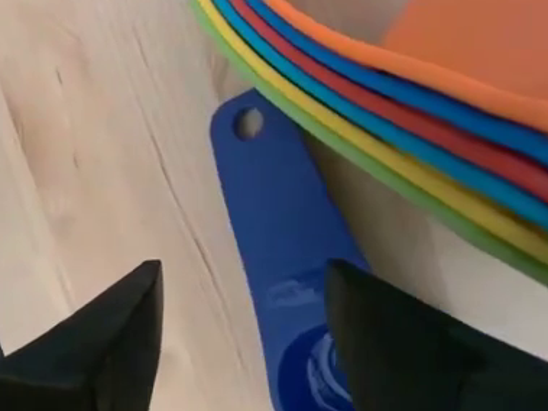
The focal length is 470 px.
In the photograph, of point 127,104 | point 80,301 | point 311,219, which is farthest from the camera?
point 80,301

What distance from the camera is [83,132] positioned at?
7.04 inches

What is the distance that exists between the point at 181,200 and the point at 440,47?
0.11m

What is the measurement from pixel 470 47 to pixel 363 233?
0.287 ft

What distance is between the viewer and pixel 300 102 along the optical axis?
10.8 cm

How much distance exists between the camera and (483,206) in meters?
0.08

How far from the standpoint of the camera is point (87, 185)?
0.602 feet

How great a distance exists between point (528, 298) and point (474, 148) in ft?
0.31

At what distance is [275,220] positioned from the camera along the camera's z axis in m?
0.15

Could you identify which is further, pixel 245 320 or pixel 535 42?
pixel 245 320

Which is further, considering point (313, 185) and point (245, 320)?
point (245, 320)

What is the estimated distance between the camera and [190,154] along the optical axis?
0.17 metres

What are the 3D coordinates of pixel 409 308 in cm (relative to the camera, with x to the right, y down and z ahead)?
(2.2, 1.7, 8.3)

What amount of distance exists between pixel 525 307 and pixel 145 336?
0.394 ft

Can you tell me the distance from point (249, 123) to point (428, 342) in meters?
0.10

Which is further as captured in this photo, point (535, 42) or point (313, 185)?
point (313, 185)

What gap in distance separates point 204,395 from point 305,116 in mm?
130

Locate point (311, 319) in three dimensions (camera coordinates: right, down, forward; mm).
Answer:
(11, 34, 145)

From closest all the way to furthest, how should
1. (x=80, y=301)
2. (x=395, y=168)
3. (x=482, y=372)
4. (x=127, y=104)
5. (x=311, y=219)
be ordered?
(x=482, y=372)
(x=395, y=168)
(x=311, y=219)
(x=127, y=104)
(x=80, y=301)

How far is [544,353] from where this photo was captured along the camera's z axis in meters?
0.15

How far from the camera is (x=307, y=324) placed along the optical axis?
145 millimetres

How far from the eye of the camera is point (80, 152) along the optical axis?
181 millimetres

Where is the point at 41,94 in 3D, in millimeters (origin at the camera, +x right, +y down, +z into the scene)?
(-96, -46, 181)
